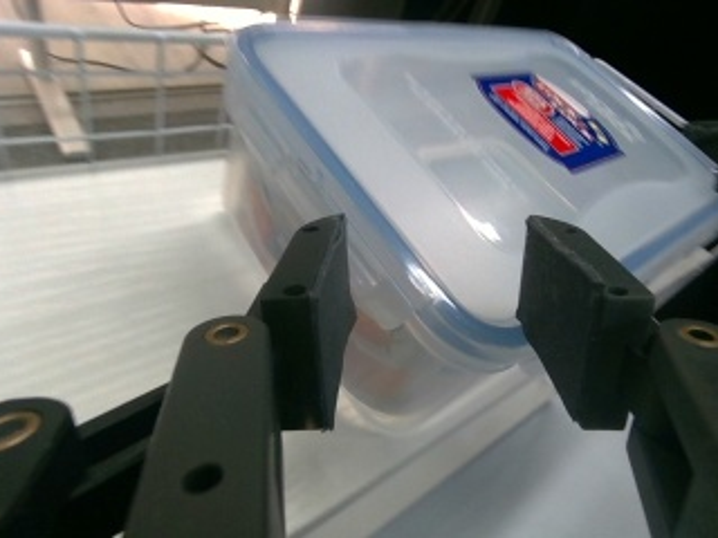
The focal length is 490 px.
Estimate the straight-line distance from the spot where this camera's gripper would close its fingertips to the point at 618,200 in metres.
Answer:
0.132

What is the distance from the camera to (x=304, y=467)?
0.325 meters

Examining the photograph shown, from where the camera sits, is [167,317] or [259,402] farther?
[167,317]

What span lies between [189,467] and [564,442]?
42.7 cm

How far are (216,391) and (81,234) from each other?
1.318 ft

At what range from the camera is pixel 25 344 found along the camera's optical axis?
34.2 cm

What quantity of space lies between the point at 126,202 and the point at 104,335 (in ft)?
0.460

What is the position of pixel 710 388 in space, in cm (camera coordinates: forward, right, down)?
(6.2, 4.8, 1.6)

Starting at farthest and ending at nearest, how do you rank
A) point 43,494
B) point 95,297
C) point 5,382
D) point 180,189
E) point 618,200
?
point 180,189, point 95,297, point 5,382, point 618,200, point 43,494

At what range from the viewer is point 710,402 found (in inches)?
2.35

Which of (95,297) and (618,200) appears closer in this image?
(618,200)

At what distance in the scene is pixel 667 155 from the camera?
0.231 meters

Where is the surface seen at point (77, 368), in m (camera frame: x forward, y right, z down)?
(0.340, -0.186, 0.066)

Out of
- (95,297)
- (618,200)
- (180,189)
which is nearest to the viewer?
(618,200)

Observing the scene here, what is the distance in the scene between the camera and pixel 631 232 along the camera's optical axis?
18.8 cm

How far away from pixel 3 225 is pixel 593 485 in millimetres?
517

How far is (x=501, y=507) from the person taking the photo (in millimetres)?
358

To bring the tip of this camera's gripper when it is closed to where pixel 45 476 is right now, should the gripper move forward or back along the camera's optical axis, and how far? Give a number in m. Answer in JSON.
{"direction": "back", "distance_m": 0.048}

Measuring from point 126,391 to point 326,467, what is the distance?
0.142 m

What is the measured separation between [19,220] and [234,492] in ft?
1.427

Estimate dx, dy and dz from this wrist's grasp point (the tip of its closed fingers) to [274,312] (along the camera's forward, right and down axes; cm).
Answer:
(-2.3, -3.5, 0.6)

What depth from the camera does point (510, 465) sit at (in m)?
0.383

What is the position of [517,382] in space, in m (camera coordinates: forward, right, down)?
(0.423, 0.141, 0.101)

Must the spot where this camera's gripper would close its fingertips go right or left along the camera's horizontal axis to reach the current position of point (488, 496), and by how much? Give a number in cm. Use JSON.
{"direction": "right", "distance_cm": 7.8}

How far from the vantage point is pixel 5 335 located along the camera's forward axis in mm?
343

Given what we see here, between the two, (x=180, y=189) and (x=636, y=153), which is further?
(x=180, y=189)

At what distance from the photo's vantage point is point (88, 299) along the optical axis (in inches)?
14.84
